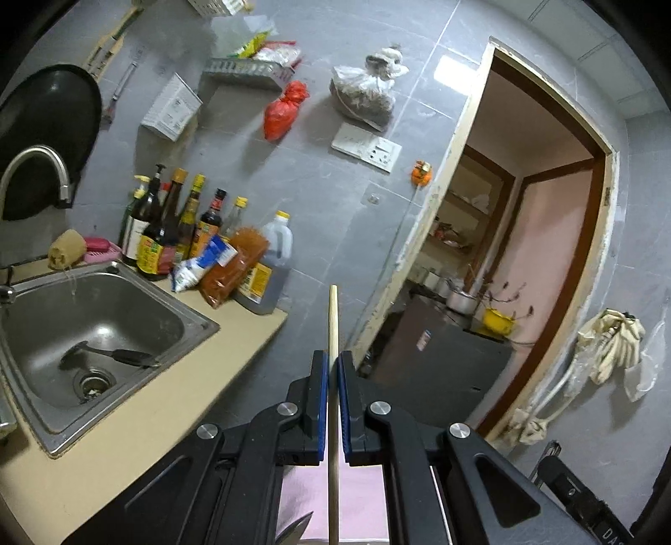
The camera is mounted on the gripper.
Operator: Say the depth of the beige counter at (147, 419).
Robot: 222 mm
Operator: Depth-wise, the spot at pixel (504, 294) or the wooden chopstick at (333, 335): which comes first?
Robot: the wooden chopstick at (333, 335)
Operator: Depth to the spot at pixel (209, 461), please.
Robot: 55 mm
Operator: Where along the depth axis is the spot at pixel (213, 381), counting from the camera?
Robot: 348 mm
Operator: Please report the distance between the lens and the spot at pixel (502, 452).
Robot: 747 mm
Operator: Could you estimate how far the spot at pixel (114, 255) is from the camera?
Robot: 478 mm
